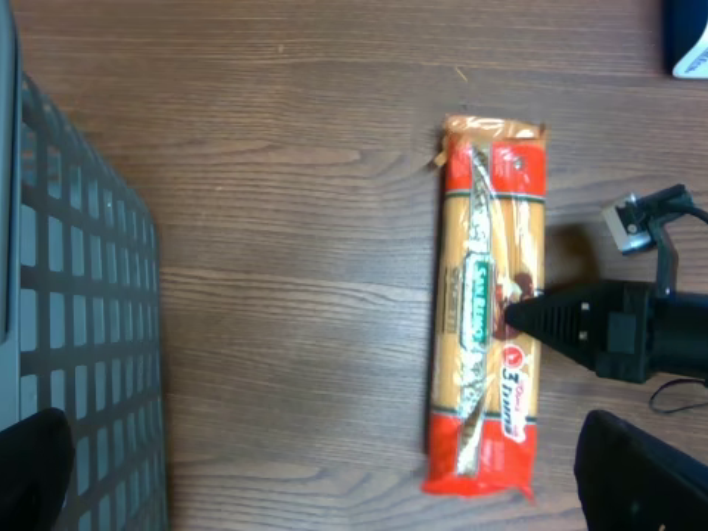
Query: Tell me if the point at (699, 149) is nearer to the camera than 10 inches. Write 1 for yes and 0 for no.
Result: 0
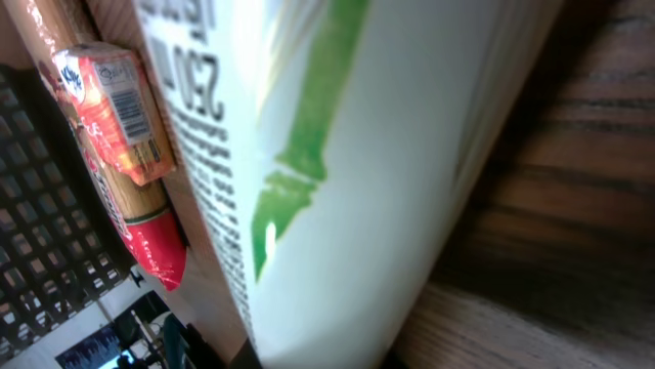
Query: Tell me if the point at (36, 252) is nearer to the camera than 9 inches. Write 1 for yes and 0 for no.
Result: 0
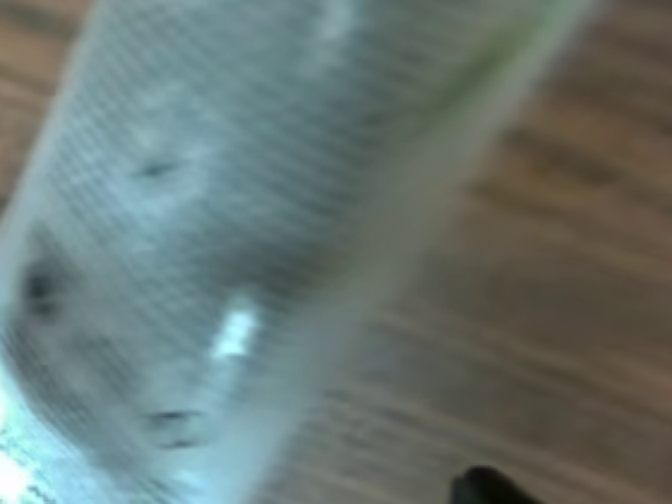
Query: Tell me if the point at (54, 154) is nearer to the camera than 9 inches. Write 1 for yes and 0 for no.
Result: 1
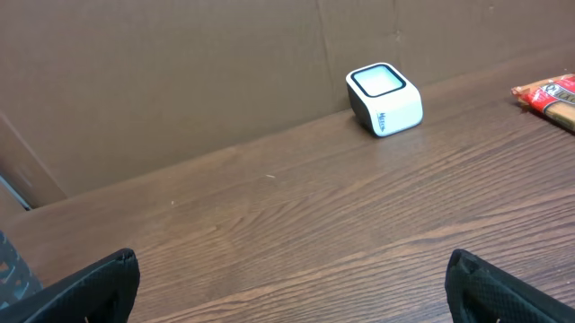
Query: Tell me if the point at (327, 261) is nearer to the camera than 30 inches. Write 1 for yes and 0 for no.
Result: 1
